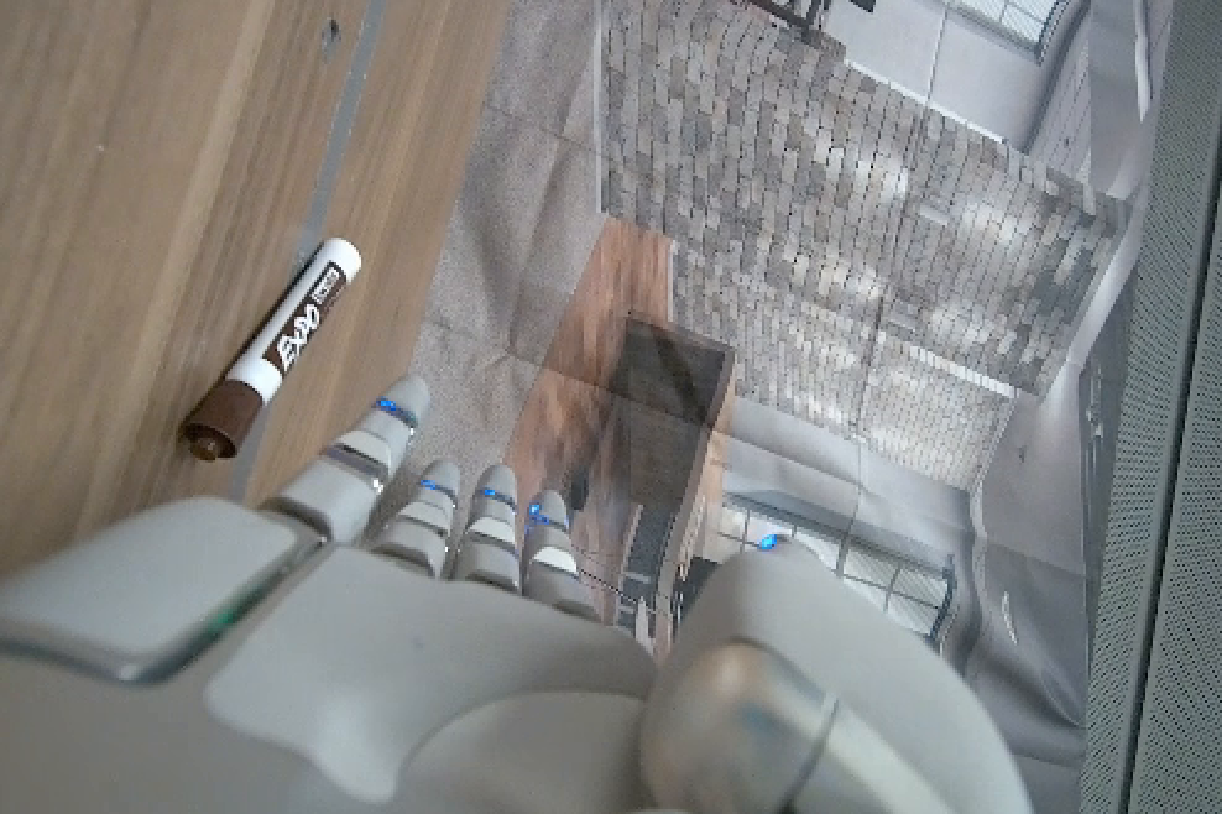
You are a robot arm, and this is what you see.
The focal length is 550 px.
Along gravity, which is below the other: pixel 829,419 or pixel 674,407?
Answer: pixel 674,407
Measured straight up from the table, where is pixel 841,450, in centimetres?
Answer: 45.2
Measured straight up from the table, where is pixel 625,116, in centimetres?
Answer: 13.6
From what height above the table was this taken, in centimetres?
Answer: 11.6
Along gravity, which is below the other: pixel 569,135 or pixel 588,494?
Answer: pixel 569,135
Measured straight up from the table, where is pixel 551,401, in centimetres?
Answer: 13.4
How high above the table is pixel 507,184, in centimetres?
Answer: 3.8
